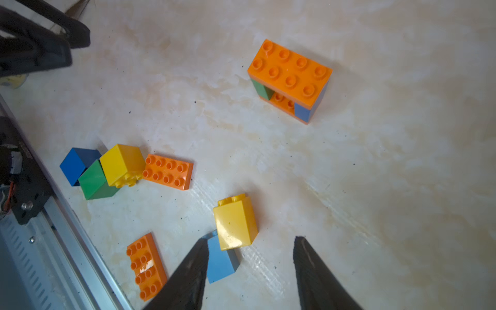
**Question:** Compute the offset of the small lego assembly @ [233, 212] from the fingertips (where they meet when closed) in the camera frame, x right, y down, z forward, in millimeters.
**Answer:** [-16, 7, 76]

